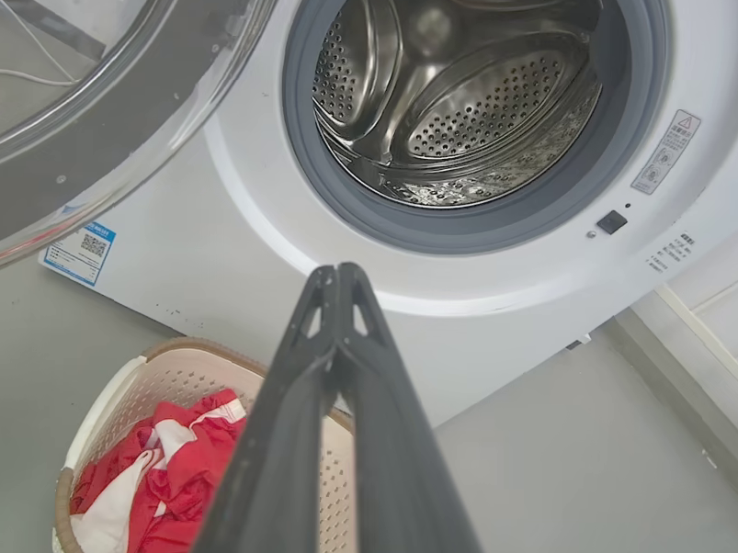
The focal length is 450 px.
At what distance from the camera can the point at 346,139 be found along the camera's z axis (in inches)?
33.34

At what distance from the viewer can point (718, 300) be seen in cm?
166.0

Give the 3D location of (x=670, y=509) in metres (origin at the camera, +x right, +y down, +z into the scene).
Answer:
(0.762, 0.591, 1.176)

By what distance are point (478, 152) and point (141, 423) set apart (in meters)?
0.686

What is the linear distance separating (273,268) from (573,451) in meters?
0.915

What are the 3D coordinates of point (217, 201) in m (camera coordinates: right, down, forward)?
(-0.163, -0.080, 0.472)

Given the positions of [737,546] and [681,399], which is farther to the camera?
[681,399]

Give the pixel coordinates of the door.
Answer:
[37,162]

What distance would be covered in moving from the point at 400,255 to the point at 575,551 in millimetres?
731

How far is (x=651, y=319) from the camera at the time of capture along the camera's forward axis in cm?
182.8

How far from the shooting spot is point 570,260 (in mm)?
517

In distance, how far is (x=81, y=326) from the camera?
1.852ft

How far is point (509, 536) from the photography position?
31.41 inches

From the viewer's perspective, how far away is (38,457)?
455 mm

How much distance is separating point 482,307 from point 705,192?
0.251 metres

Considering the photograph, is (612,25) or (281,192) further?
(281,192)

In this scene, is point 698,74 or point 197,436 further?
point 197,436

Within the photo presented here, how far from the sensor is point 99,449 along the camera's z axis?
414 millimetres
